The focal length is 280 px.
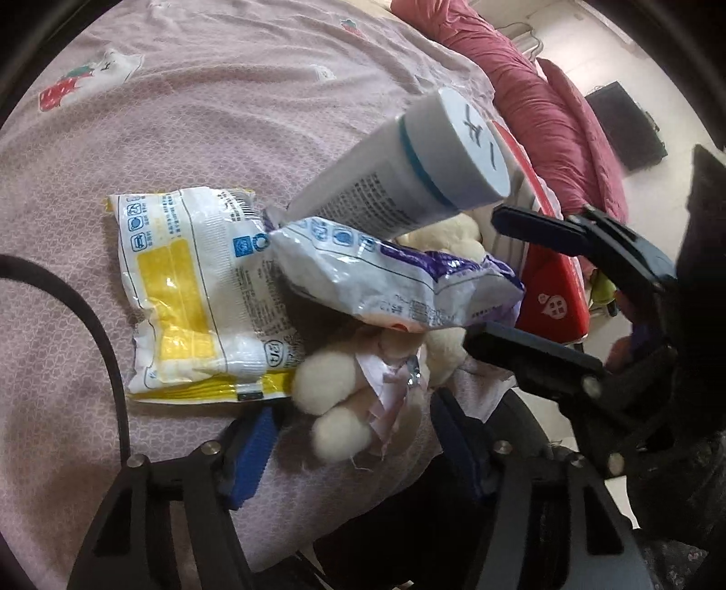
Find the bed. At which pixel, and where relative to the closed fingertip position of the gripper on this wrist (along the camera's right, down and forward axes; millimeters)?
(204, 113), offset (-92, -155, -18)

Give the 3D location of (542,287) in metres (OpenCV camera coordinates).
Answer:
(0.127, -0.020, 0.164)

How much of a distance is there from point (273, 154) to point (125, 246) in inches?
4.13

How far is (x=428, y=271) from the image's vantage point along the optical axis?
9.7 cm

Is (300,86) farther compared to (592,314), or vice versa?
(592,314)

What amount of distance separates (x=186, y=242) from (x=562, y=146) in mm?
944

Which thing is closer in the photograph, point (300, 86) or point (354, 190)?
point (354, 190)

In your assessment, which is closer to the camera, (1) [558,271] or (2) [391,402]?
(2) [391,402]

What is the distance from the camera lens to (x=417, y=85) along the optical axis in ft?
0.877

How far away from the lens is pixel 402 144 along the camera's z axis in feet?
0.265

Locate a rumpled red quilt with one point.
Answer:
(544, 109)

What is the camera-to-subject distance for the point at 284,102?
154 mm

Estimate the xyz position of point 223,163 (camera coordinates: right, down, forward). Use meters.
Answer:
(-0.073, -0.082, 0.119)

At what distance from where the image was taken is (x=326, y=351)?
103 millimetres

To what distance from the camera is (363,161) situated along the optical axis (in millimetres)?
96

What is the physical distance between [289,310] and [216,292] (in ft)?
0.097

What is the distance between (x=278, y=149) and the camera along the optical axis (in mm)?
143

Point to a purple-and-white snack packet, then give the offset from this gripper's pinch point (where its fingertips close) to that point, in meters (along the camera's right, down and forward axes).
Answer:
(399, 286), offset (0.014, -0.045, -0.037)

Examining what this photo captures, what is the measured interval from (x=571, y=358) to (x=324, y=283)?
0.086 meters

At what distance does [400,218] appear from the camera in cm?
10.2

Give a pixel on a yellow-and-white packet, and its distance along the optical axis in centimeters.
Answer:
(190, 295), 8.9 centimeters
